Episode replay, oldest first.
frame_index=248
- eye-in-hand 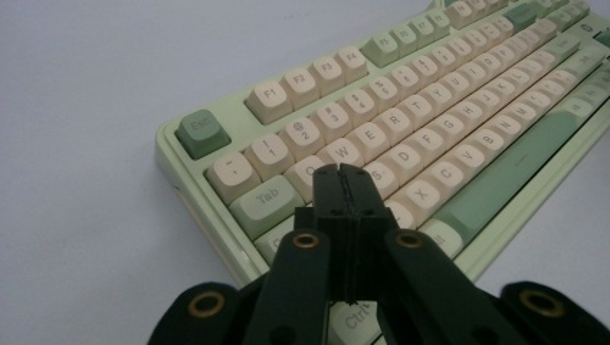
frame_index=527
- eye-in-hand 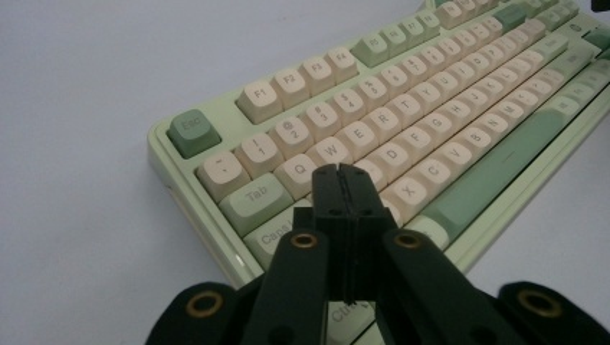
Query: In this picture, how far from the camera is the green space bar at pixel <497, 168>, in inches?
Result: From the lens, the green space bar at pixel <497, 168> is about 6.1 inches away.
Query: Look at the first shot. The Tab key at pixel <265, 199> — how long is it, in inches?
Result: The real-world length of the Tab key at pixel <265, 199> comes to approximately 1.0 inches.
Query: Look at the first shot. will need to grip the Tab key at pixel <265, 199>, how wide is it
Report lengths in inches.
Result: The estimated width of the Tab key at pixel <265, 199> is 0.7 inches.
